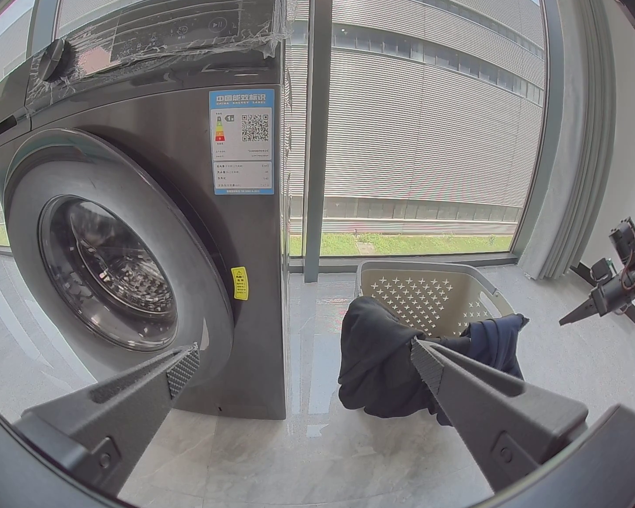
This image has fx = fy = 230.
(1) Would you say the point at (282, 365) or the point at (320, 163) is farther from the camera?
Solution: point at (320, 163)
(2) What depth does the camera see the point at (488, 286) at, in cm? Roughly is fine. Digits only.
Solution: 55
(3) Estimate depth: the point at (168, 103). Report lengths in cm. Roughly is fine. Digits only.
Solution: 18
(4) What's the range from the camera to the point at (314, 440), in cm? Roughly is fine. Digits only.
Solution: 51
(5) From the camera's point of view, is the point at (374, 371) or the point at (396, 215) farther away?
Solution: point at (396, 215)
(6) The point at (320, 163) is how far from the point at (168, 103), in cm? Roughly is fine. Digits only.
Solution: 71
